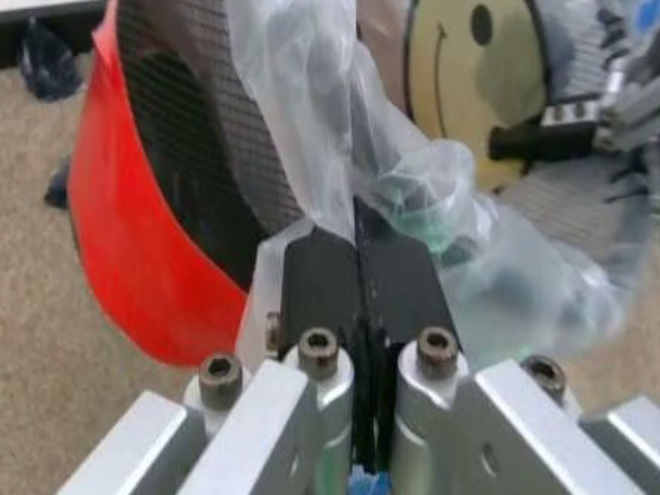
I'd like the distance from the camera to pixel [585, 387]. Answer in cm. about 59.3cm
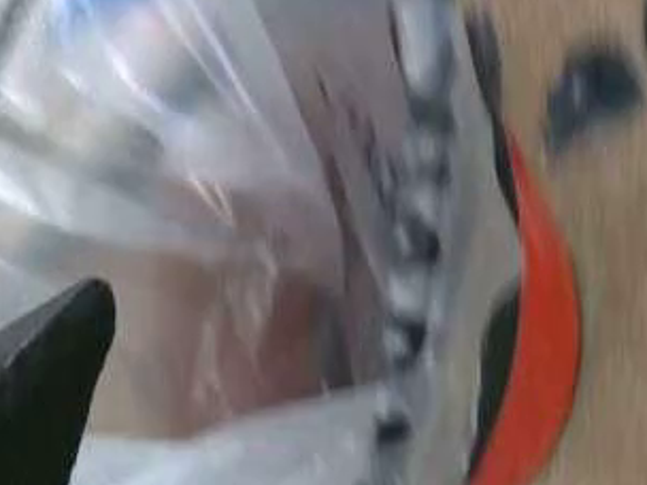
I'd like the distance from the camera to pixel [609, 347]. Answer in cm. about 38.9cm
